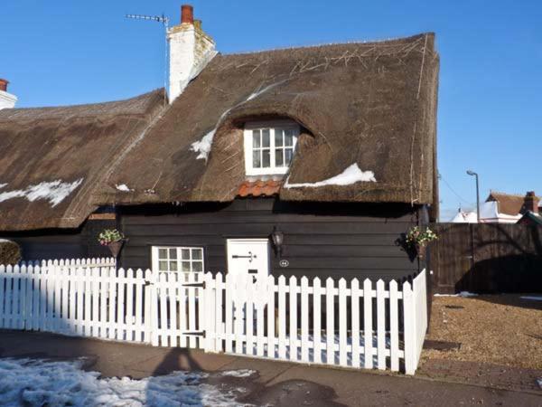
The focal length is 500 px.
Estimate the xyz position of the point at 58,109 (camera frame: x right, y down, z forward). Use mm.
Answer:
(-7810, -3432, 18375)

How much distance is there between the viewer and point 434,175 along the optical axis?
40.3 feet

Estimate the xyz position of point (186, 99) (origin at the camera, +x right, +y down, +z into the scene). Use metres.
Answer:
(-2.18, -2.67, 12.90)

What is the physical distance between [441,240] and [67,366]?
504 inches

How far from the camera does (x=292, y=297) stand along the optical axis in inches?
273

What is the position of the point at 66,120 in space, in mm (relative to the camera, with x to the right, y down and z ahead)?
(-6847, -2766, 16750)

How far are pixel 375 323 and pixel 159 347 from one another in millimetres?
3855

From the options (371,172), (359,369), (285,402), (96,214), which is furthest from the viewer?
(96,214)

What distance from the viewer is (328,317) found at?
6578mm

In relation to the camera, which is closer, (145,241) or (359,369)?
(359,369)

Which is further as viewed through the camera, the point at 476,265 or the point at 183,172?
the point at 476,265

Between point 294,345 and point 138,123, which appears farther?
point 138,123

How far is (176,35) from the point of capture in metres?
13.8

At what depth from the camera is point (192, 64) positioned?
45.3ft

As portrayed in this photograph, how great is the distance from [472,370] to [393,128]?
4.41 m

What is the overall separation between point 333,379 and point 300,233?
373 cm

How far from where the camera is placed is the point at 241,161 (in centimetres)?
1001

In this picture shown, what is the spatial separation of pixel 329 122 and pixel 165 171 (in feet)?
11.2

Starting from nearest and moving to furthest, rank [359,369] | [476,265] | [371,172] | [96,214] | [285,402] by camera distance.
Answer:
[285,402]
[359,369]
[371,172]
[96,214]
[476,265]

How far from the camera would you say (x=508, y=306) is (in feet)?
42.8

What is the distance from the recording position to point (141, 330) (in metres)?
8.19

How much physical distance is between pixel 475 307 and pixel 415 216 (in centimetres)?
554

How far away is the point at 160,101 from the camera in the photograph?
16562 millimetres
